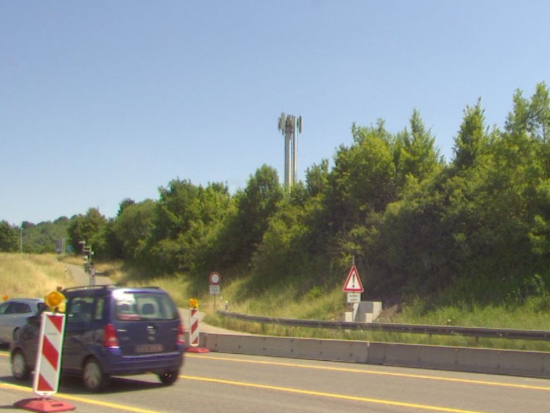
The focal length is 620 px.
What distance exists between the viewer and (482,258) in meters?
27.3

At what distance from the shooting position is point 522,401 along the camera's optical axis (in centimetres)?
922

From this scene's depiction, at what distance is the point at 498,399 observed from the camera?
30.5ft

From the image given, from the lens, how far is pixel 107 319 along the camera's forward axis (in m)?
10.8

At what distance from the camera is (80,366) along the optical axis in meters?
10.6

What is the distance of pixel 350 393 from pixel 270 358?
6677 mm

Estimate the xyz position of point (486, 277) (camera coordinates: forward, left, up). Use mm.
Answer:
(26768, -9450, -2990)

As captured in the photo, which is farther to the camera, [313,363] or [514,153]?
[514,153]

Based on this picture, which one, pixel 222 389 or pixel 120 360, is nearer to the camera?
pixel 120 360

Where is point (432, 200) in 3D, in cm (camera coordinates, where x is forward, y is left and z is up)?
(3013, -773, 33)

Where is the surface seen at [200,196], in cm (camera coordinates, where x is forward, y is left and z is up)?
(7992, 887, 96)

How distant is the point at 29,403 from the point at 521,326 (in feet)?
49.7

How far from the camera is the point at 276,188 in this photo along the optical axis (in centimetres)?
5922

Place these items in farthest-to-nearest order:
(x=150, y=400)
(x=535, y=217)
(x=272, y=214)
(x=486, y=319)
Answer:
(x=272, y=214)
(x=535, y=217)
(x=486, y=319)
(x=150, y=400)

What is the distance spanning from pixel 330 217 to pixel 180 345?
33134 millimetres

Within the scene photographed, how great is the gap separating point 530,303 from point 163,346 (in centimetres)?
1729

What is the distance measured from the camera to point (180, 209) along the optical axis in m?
80.7

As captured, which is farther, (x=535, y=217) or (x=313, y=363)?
(x=535, y=217)

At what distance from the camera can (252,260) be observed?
59836 millimetres

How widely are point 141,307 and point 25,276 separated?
64.7 metres

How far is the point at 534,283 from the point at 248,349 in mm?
12130

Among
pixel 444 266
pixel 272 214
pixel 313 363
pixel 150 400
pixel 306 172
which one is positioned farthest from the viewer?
pixel 272 214

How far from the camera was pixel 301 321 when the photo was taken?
27084 millimetres
